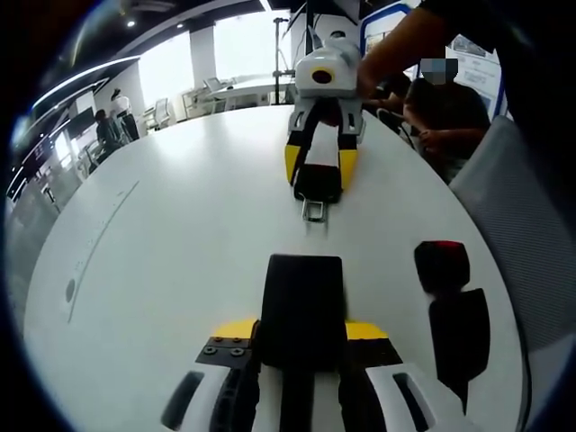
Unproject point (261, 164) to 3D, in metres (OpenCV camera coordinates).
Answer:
(-0.052, -0.096, 0.266)

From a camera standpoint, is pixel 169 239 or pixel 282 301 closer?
pixel 282 301

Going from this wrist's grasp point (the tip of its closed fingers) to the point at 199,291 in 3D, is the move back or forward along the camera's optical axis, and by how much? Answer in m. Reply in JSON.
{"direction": "forward", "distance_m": 0.022}

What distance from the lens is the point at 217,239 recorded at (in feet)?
0.569

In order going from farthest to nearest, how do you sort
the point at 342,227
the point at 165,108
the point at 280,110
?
the point at 165,108 → the point at 280,110 → the point at 342,227

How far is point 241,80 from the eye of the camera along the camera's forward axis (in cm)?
294.6

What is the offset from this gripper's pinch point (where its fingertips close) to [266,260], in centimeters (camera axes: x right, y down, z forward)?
(-2.9, -3.2, 4.4)

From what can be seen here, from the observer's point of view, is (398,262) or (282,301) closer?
(282,301)

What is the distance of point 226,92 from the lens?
1.535m

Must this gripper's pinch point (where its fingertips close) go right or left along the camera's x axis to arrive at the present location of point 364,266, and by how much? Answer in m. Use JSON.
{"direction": "right", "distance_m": 0.055}

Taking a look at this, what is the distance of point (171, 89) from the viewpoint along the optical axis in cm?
275.6

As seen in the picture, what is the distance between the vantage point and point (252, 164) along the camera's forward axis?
0.268 meters

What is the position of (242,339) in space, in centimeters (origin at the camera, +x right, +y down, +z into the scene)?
(-2.7, 5.5, 8.0)

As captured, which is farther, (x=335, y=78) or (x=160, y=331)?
(x=335, y=78)

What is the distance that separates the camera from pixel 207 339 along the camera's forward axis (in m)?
0.112

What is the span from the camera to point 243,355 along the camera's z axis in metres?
0.068

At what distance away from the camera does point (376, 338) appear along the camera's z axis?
78 mm

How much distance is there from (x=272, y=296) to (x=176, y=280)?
0.101 m

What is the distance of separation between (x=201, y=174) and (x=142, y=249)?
0.474ft

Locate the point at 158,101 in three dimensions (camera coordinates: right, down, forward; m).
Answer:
(-2.880, -2.678, 2.513)

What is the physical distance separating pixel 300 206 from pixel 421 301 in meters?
0.154

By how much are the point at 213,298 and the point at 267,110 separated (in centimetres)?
60.0

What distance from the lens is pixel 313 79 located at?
0.183 m

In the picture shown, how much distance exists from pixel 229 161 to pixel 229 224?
0.143 metres

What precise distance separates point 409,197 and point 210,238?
246 millimetres

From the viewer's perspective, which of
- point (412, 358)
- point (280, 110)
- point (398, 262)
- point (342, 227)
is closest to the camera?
point (412, 358)

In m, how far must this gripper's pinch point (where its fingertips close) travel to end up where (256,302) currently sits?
0.039
